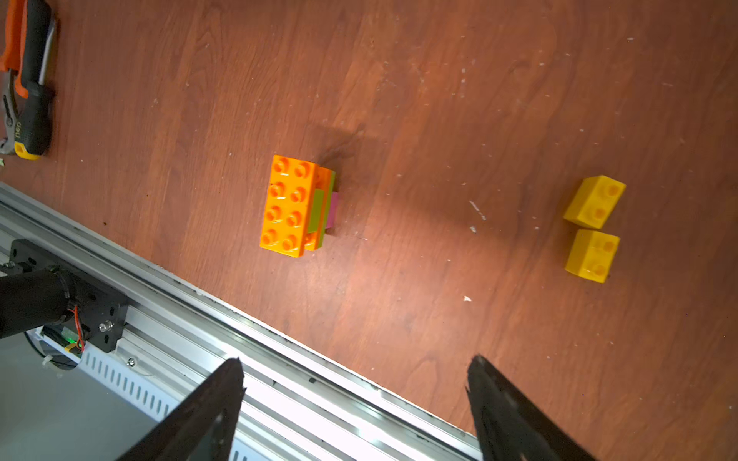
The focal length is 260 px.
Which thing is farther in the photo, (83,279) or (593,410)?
(83,279)

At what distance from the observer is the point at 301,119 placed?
0.24 metres

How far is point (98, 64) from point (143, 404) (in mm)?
369

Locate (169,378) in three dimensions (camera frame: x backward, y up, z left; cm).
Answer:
(-29.3, -16.1, 21.3)

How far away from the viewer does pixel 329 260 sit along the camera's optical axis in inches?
9.63

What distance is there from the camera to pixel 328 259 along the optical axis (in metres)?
0.24

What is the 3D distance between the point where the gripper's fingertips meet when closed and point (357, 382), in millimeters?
180

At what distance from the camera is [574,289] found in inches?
7.97

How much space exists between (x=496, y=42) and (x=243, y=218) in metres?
0.27

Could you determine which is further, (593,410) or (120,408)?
(120,408)

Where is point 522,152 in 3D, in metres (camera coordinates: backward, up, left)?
(-0.204, 0.054, -0.131)

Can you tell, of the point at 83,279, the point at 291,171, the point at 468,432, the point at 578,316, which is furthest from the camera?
the point at 83,279

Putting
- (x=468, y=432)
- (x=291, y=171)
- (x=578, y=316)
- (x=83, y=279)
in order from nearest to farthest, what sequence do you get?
(x=291, y=171), (x=578, y=316), (x=468, y=432), (x=83, y=279)

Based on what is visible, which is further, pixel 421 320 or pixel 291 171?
pixel 421 320

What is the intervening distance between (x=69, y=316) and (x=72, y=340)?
0.03 m

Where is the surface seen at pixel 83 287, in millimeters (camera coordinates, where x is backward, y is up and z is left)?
(-304, -68, 321)

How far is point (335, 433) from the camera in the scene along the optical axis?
0.25m

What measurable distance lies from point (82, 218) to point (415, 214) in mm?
391

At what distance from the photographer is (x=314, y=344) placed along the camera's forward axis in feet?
0.83

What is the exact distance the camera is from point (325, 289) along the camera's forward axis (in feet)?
0.81

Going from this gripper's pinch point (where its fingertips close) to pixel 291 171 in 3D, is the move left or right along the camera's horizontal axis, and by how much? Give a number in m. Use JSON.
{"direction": "left", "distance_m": 0.046}

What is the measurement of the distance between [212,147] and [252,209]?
7.4cm

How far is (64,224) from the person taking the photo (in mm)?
322

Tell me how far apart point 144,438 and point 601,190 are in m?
0.26

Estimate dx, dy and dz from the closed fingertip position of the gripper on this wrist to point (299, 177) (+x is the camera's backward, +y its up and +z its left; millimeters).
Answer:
(-81, 81, 40)

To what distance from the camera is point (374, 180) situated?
23.1 cm

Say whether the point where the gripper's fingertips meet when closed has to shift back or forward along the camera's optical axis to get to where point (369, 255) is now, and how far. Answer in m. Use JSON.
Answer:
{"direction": "forward", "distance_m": 0.140}
